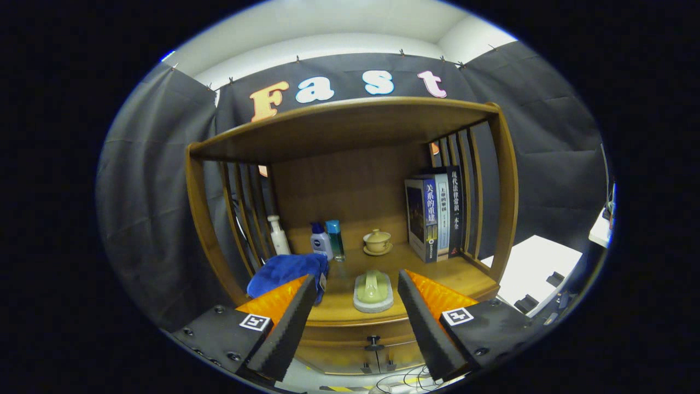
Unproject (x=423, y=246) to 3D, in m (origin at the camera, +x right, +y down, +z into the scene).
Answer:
(0.184, 0.130, 0.446)

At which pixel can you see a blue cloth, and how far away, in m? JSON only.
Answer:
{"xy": [284, 271], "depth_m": 0.379}

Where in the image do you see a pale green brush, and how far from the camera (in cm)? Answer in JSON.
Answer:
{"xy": [373, 291], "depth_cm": 29.4}

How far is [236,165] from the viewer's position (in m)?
0.371

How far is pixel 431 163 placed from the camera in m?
0.558

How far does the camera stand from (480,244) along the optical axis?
0.343 m

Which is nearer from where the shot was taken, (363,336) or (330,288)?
(363,336)

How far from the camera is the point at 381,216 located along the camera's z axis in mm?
605

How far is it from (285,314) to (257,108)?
4.192 feet

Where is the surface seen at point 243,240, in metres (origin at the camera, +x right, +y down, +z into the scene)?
(-0.282, 0.104, 0.378)

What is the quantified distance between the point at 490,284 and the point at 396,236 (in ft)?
1.278

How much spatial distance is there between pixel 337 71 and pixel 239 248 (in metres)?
1.214

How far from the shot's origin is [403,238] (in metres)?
0.619

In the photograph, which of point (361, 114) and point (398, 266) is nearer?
point (361, 114)

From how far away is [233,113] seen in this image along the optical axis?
0.877 metres

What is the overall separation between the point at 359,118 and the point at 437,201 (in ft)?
0.916

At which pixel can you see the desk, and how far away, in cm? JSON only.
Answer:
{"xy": [465, 276], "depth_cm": 32.5}

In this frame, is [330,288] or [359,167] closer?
[330,288]

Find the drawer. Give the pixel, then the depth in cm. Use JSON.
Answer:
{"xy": [350, 334], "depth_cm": 25.6}

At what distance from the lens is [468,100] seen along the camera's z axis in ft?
2.774

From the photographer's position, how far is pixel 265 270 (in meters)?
0.368
